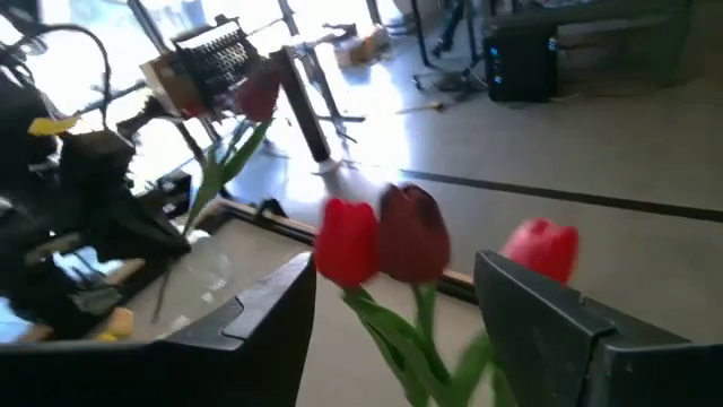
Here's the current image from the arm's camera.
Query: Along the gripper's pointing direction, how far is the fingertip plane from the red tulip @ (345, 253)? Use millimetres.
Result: 40mm
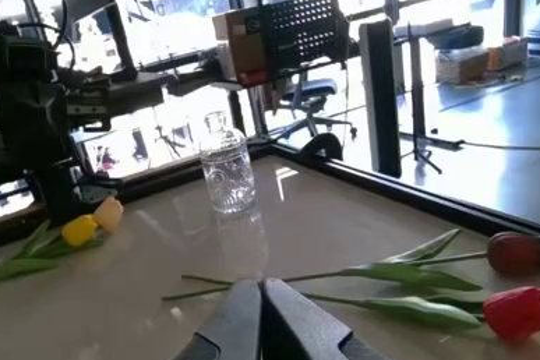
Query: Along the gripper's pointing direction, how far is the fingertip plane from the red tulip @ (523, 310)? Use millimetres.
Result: 145mm
